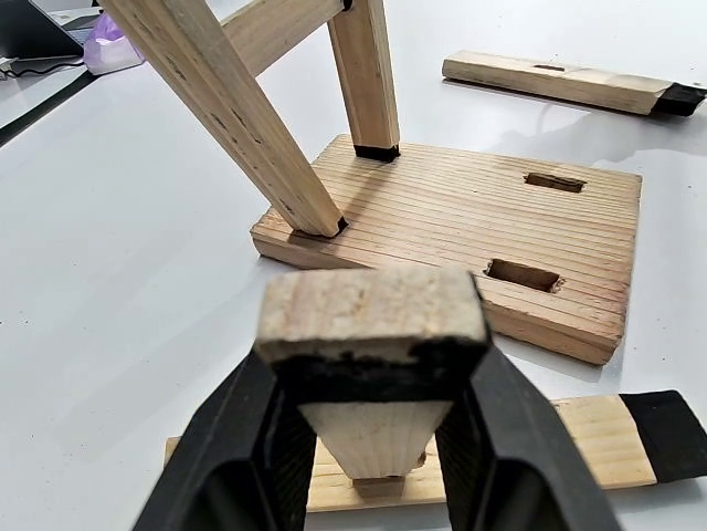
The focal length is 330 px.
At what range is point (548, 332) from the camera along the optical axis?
0.574 feet

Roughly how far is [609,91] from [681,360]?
0.822 ft

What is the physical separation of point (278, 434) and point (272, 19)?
193mm

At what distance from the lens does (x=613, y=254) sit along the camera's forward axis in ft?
0.624

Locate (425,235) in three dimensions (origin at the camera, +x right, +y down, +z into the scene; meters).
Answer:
(0.042, -0.034, 0.222)

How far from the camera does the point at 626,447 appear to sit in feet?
0.460

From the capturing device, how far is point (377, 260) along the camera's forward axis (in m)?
0.215

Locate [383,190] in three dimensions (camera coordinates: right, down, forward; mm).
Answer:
(16, -74, 257)

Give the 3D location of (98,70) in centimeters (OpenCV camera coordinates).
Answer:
(-44.5, -36.4, 55.9)

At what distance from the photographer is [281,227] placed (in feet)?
0.779

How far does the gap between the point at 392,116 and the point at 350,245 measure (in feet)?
0.360

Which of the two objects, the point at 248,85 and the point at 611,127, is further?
the point at 611,127

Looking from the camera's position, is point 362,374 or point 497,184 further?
point 497,184

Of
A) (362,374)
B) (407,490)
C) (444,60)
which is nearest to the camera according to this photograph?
(362,374)

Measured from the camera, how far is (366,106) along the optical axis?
0.248 m

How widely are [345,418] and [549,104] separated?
0.375 m

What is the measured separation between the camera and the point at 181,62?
135 mm

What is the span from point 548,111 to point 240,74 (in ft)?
0.975

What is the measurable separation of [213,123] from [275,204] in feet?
0.186

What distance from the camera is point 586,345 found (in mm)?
168

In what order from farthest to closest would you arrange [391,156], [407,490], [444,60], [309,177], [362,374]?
[444,60], [391,156], [309,177], [407,490], [362,374]

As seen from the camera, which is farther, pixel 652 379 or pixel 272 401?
pixel 652 379

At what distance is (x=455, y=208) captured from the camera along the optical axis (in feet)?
0.766
